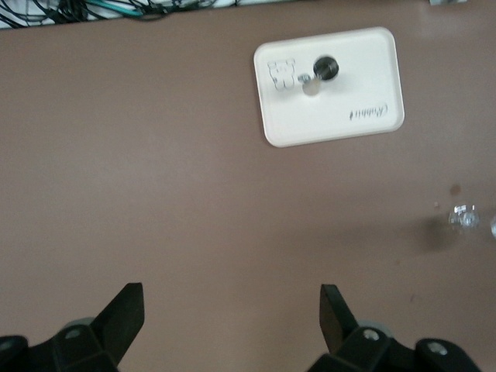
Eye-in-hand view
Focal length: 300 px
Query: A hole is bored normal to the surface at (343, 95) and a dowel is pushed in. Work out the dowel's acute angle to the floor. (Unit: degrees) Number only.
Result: 90
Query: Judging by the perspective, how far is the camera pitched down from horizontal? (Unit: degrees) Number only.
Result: 88
